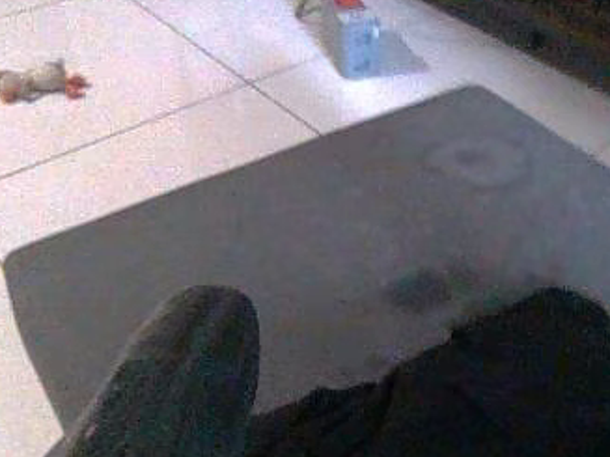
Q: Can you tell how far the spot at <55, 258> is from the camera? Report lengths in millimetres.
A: 595 mm
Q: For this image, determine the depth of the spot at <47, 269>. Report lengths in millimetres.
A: 586 mm
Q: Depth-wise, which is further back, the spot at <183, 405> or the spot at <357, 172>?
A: the spot at <357, 172>
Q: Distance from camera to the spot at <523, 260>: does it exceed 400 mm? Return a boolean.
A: true
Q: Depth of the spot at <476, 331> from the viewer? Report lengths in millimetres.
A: 489 mm
